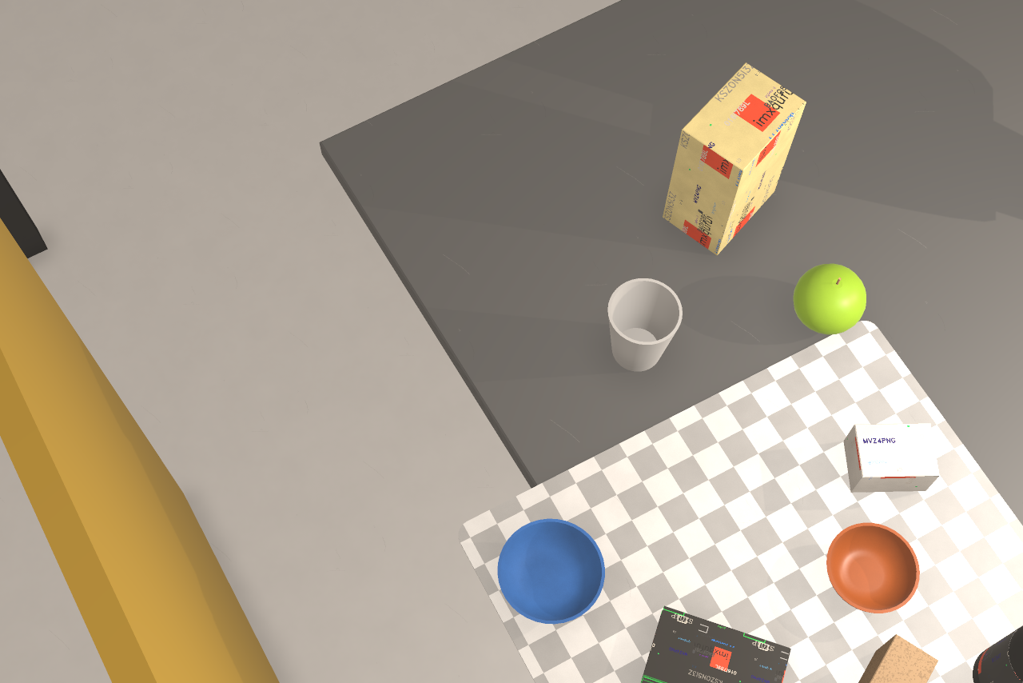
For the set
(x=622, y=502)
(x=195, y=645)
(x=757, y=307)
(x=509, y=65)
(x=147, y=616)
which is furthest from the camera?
(x=509, y=65)

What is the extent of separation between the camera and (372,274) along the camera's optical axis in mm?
2177

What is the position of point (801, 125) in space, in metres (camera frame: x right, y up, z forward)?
(0.321, 0.240, 1.445)

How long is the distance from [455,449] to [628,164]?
75.3cm

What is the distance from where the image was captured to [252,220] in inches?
87.42

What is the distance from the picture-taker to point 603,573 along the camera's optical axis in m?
1.191

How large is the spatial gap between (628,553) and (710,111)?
43.0 centimetres

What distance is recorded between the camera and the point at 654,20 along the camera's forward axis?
4.941 ft

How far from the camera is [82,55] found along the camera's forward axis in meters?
2.366

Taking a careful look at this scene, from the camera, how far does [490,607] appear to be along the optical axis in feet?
6.356

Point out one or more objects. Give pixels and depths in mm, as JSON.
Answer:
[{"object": "box", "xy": [731, 157], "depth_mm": 1231}]

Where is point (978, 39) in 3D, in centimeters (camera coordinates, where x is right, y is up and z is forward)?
(53.7, 34.7, 149.8)

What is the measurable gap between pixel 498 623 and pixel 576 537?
754 millimetres

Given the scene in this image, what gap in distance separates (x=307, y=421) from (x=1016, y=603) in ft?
3.832

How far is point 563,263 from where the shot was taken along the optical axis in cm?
136.7

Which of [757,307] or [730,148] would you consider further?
[757,307]

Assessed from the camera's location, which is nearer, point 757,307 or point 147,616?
point 147,616

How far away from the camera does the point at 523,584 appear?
1.212m
